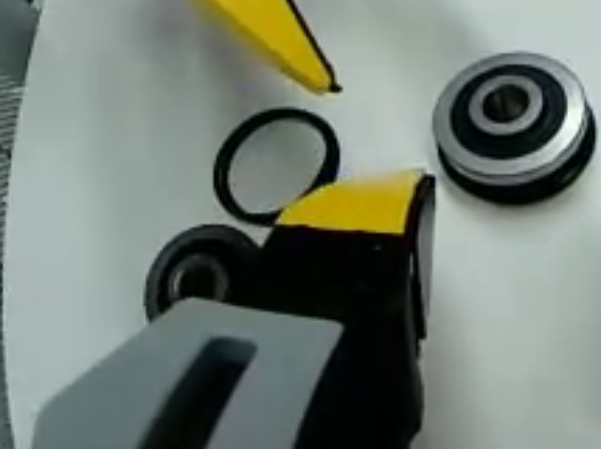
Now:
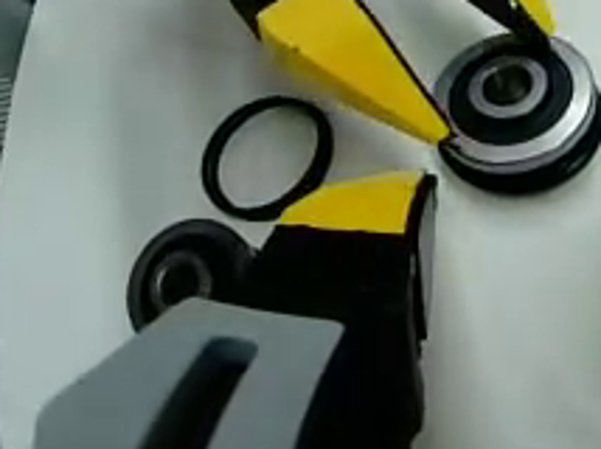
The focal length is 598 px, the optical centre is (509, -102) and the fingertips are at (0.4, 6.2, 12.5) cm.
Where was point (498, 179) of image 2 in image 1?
[497, 190]
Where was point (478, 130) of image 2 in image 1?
[478, 145]
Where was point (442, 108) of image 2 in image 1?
[444, 124]
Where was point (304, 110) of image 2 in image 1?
[311, 122]
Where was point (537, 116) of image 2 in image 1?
[533, 132]
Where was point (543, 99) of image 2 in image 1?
[538, 117]
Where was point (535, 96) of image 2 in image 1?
[531, 114]
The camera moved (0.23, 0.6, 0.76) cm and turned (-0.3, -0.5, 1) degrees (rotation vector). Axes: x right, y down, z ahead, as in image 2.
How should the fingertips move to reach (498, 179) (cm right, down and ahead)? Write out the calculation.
Match in image 1: (497, 190)
Lens distortion: too large to triangulate
Depth ~ 12.8 cm
Right of the camera ~ -0.3 cm
Down from the camera ~ 6.5 cm
From the fingertips = (right, down, depth) - fingertips = (-0.3, 6.5, 12.8) - (0.4, 6.2, 12.5) = (-0.7, 0.3, 0.3) cm
Would closing now pinch that exact spot? yes
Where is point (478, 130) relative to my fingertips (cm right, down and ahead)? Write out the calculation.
Match in image 1: (478, 145)
Lens distortion: too large to triangulate
Depth ~ 13.2 cm
Right of the camera ~ -0.7 cm
Down from the camera ~ 5.4 cm
From the fingertips = (right, down, depth) - fingertips = (-0.7, 5.4, 13.2) - (0.4, 6.2, 12.5) = (-1.1, -0.8, 0.7) cm
Would closing now pinch that exact spot? maybe
